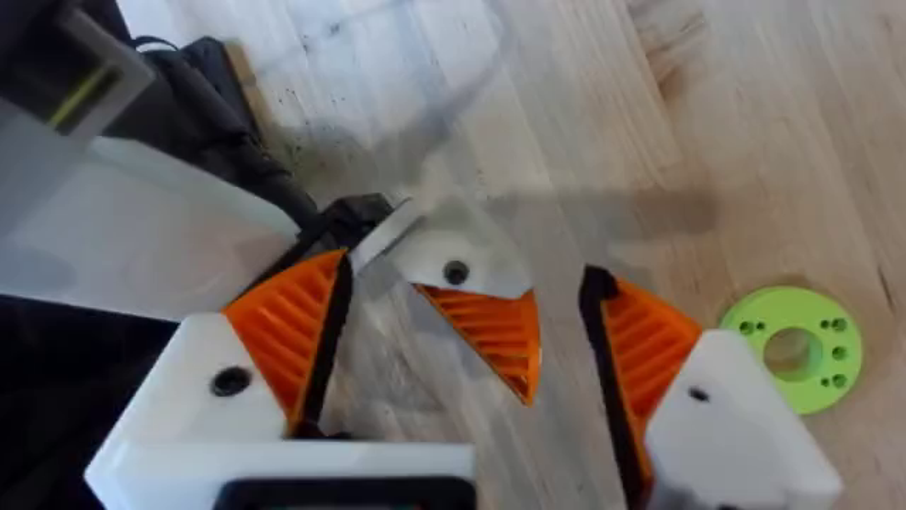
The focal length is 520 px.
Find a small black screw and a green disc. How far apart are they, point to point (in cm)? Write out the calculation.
Small black screw: at (455, 269), depth ≈ 21.8 cm
Green disc: at (790, 318), depth ≈ 34.7 cm
Gap in the image plane ≈ 22.7 cm
Depth gap = 34.7 - 21.8 = 12.9 cm
Distance = √(gap in the image plane² + depth gap²) = √(22.7² + 12.9²) = 26.1 cm
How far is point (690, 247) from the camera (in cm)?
37.0
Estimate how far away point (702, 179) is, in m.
0.36
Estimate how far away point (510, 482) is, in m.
0.41
